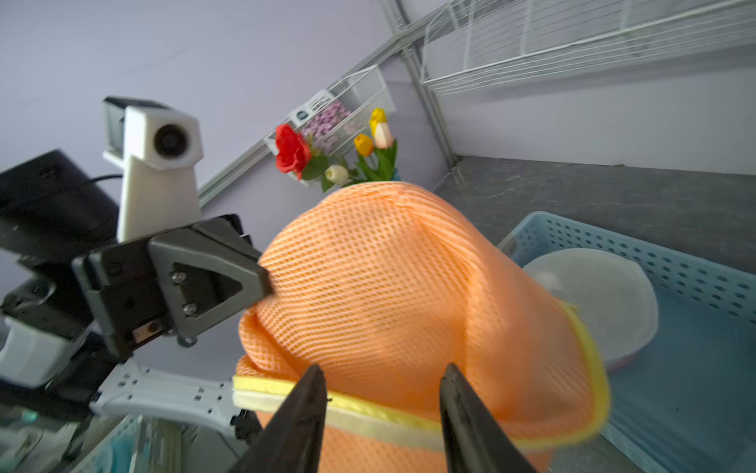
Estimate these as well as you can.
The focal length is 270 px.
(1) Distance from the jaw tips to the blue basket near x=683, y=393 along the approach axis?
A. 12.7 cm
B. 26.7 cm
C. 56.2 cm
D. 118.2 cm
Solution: A
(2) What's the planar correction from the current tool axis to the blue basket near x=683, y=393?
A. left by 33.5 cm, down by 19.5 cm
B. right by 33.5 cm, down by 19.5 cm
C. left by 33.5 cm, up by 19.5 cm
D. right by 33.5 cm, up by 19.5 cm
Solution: B
